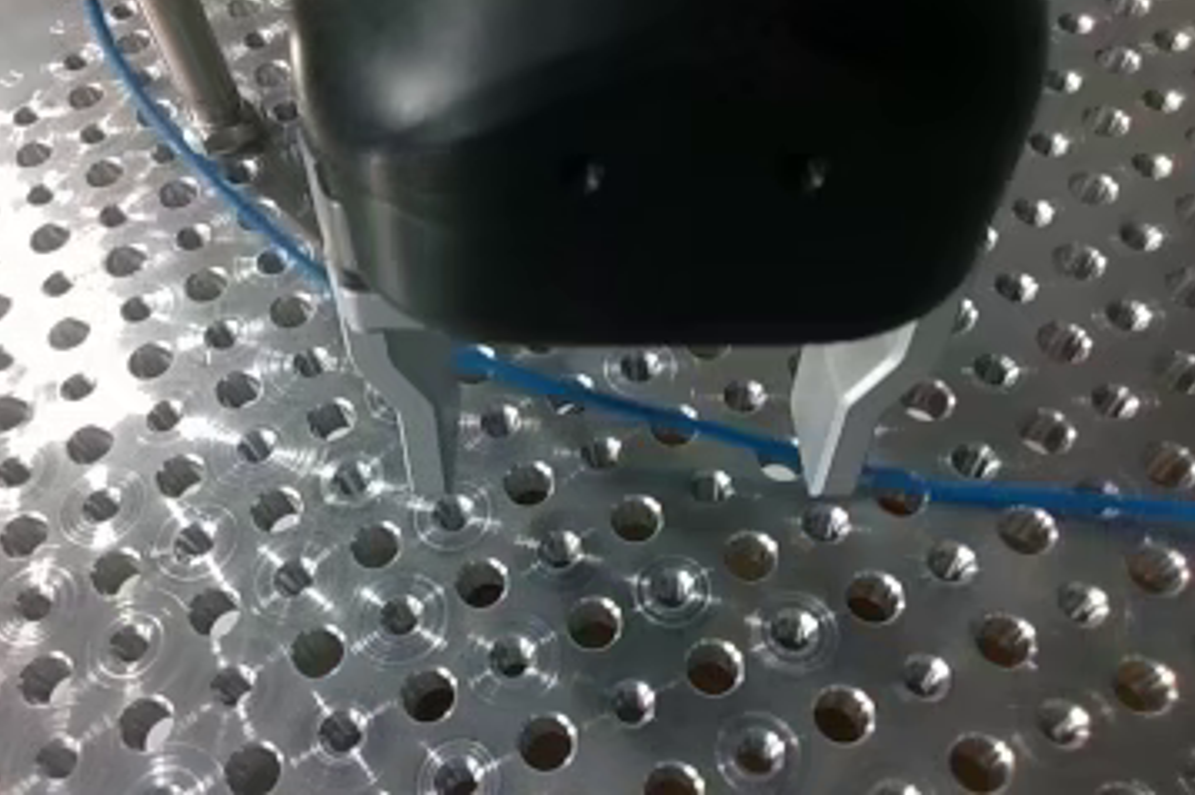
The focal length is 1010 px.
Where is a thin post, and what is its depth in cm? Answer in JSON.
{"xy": [185, 61], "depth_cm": 21.0}
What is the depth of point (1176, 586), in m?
0.160
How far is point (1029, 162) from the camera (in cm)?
20.7
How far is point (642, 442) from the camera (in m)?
0.181
